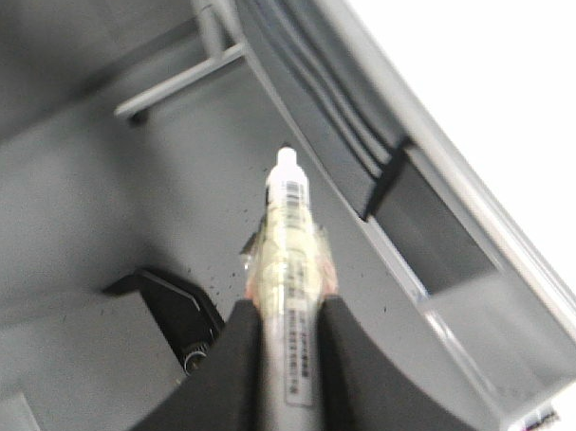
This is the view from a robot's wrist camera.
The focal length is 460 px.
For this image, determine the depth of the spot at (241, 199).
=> 117 centimetres
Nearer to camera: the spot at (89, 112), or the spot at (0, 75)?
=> The spot at (0, 75)
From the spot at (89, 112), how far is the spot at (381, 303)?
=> 90 centimetres
